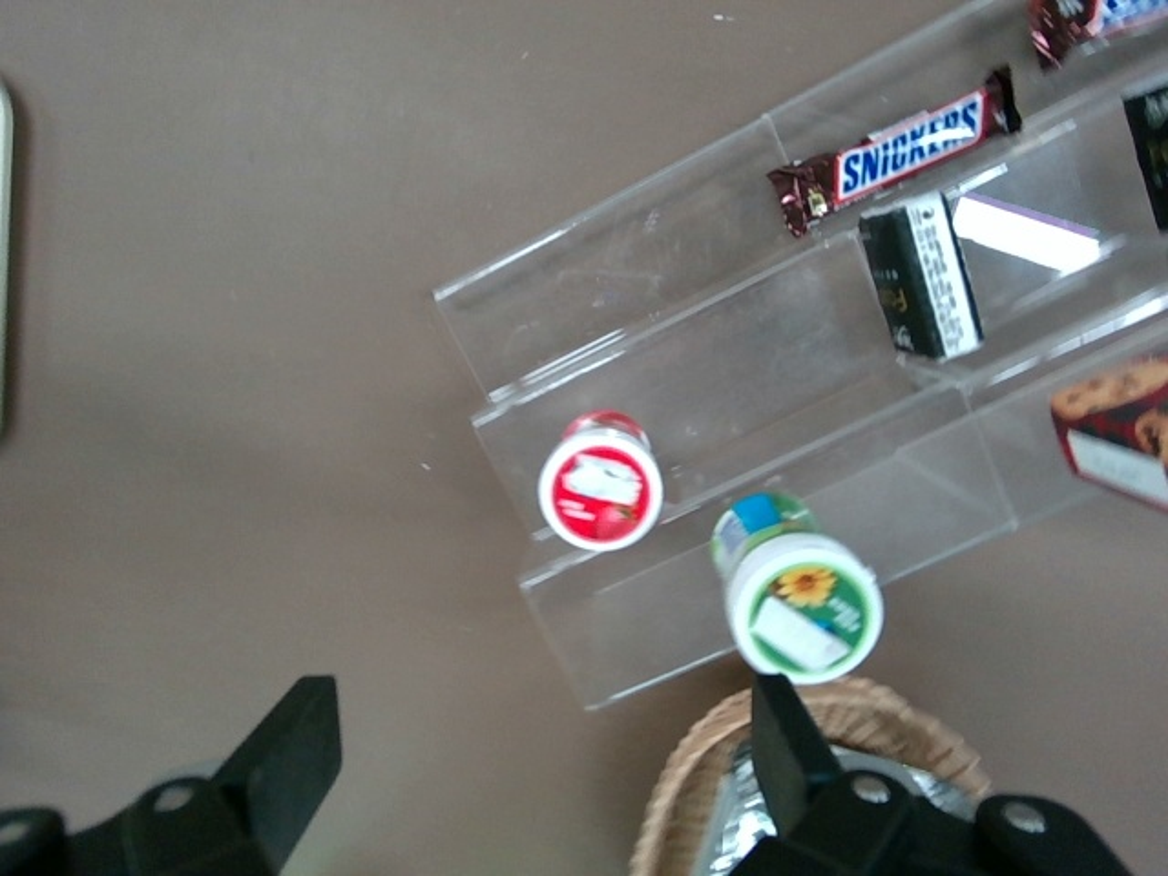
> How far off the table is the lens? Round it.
48 cm.
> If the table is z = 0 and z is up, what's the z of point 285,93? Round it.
0 cm.
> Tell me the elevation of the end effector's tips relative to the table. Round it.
33 cm.
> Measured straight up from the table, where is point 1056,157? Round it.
2 cm.
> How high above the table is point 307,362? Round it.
0 cm.
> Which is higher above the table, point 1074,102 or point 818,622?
Point 818,622.
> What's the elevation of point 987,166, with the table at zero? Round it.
2 cm.
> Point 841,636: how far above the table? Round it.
23 cm.
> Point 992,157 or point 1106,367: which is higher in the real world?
Point 1106,367.
